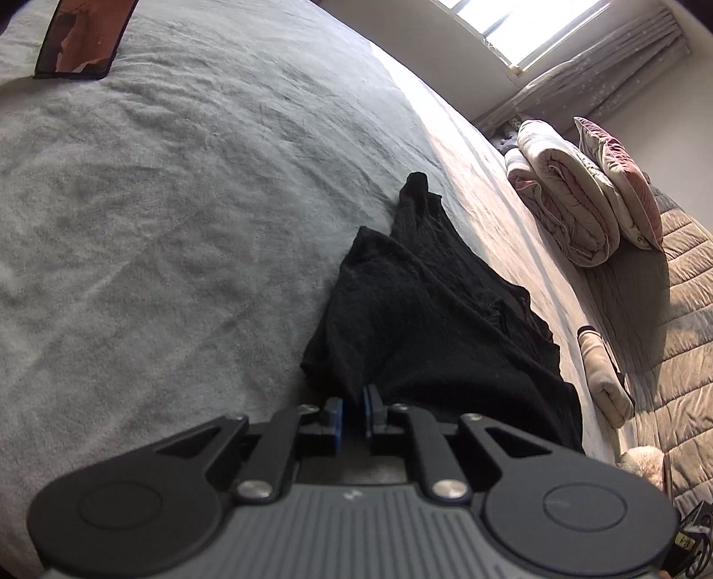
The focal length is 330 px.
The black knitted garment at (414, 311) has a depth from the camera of 21 cm.
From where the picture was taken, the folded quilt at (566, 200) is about 93 cm away.
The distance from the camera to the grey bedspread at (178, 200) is 16 cm.
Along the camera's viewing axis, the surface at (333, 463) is 14 cm out.
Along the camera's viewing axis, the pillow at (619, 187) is 84 cm out.
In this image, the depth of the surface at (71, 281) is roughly 11 cm.
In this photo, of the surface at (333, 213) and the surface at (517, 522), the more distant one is the surface at (333, 213).
